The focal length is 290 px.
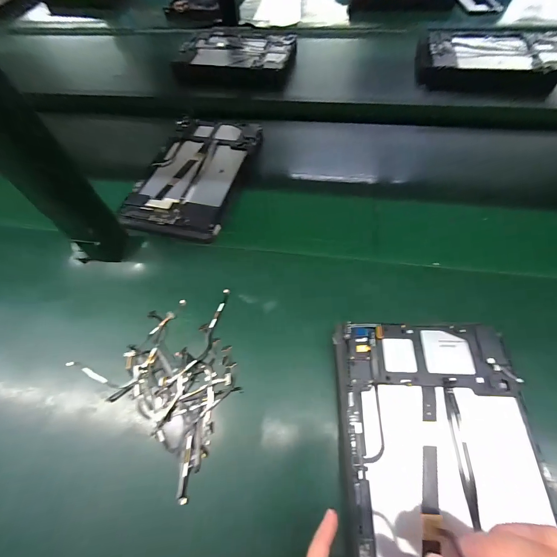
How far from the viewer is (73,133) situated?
1.756 feet

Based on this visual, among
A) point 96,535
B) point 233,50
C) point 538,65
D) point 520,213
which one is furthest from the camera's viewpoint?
point 233,50

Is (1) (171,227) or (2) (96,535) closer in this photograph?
(2) (96,535)

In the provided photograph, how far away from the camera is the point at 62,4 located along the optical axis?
2.929 ft

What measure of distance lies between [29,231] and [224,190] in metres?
0.556

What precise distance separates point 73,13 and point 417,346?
1348 mm

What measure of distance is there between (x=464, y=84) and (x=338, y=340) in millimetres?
612

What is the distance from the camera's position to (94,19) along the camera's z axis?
3.098ft

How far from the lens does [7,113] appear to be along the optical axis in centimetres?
24.8

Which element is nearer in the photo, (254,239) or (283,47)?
(254,239)

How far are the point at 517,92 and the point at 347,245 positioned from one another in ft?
1.623

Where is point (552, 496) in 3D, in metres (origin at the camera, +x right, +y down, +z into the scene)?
(0.211, 0.168, 0.226)

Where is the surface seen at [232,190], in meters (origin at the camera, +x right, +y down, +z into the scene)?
(-0.069, -0.132, 0.441)

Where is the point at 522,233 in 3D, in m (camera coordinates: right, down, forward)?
(0.318, -0.059, 0.384)

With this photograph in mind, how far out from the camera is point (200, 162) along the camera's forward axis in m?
0.468

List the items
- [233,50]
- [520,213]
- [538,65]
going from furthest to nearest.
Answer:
[233,50], [538,65], [520,213]

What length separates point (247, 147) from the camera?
0.480 meters

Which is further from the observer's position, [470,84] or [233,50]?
[233,50]

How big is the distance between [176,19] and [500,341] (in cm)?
103.3

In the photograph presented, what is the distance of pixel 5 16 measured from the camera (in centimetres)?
94.6

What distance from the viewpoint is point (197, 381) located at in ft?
1.005

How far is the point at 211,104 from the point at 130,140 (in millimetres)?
233

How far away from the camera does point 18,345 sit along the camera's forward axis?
1.176 feet
